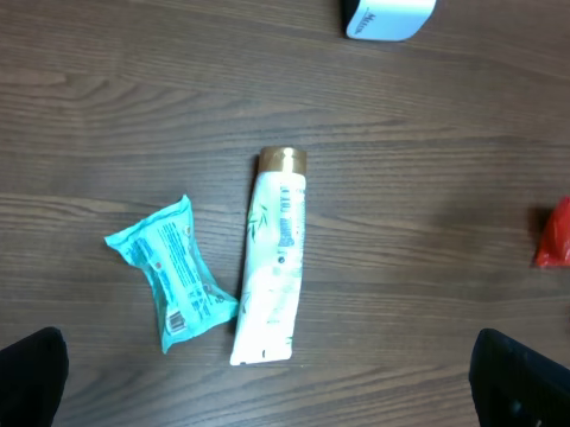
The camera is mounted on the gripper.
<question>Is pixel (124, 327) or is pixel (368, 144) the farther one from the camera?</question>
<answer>In terms of distance to the camera, between pixel (124, 327) and pixel (368, 144) the larger belongs to pixel (368, 144).</answer>
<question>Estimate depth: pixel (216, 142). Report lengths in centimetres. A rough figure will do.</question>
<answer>The estimated depth of pixel (216, 142) from the camera is 40 centimeters.</answer>
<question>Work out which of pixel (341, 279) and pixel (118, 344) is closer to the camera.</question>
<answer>Between pixel (341, 279) and pixel (118, 344), the lens is nearest to pixel (118, 344).</answer>
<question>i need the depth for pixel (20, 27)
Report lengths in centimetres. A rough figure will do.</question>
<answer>Seen from the camera, pixel (20, 27) lies at a depth of 36 centimeters.</answer>
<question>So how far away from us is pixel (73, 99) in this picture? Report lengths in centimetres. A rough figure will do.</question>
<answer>Looking through the camera, pixel (73, 99) is about 37 centimeters away.</answer>
